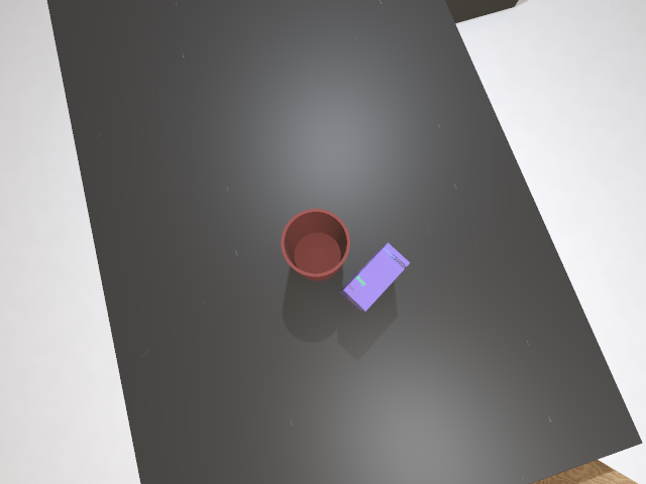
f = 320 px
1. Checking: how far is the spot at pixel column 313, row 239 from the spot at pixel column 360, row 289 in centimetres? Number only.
14.7
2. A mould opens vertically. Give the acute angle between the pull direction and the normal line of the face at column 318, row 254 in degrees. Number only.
0
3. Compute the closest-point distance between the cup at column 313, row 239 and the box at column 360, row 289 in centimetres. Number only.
2.3
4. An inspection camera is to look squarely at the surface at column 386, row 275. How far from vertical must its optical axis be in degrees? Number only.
0
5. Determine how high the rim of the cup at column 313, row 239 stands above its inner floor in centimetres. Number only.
12.3
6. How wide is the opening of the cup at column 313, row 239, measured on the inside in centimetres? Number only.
7.9
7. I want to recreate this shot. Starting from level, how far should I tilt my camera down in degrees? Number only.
80
